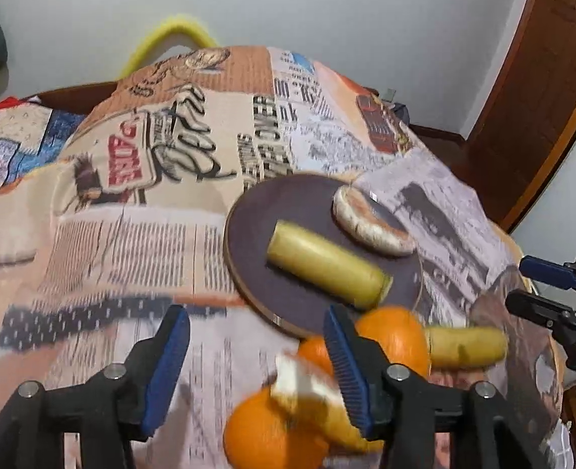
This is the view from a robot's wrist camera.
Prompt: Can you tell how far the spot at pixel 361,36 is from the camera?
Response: 139.1 cm.

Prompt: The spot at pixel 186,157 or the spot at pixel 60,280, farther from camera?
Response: The spot at pixel 186,157.

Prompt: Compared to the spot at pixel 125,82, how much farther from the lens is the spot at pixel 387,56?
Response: 86.1 cm.

